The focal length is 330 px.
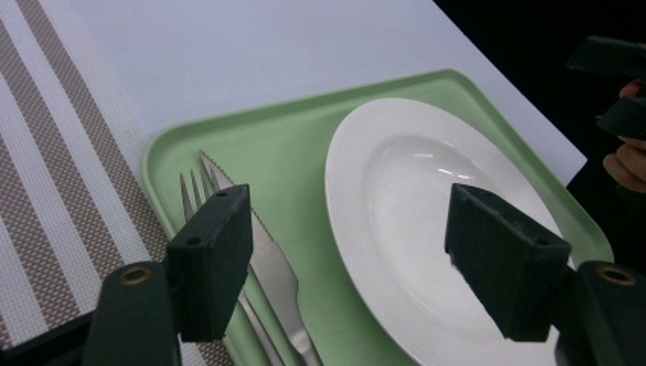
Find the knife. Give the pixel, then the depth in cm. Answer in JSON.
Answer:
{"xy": [262, 255], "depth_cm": 18.8}

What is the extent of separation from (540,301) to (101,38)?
0.277 m

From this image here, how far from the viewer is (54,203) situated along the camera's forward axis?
0.527 feet

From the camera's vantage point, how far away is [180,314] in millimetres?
70

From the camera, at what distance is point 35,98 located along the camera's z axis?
0.600 ft

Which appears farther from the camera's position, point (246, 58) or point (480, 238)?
point (246, 58)

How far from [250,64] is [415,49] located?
23.7cm

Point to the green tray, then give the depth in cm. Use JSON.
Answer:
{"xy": [290, 144], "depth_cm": 24.1}

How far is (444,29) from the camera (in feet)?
1.614

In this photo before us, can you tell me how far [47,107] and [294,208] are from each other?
151 mm

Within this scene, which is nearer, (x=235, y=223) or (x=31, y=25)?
(x=235, y=223)

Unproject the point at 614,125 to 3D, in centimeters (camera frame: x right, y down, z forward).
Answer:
(18.5, -3.7, 20.9)

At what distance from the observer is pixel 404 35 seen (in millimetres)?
423

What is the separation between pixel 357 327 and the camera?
192 millimetres

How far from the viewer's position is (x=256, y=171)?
0.217 m

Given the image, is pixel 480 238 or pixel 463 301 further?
pixel 463 301

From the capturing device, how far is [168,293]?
0.199 feet

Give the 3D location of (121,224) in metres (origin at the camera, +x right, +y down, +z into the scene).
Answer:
(-0.104, 0.021, 0.169)

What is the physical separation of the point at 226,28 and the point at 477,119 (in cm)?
28.7
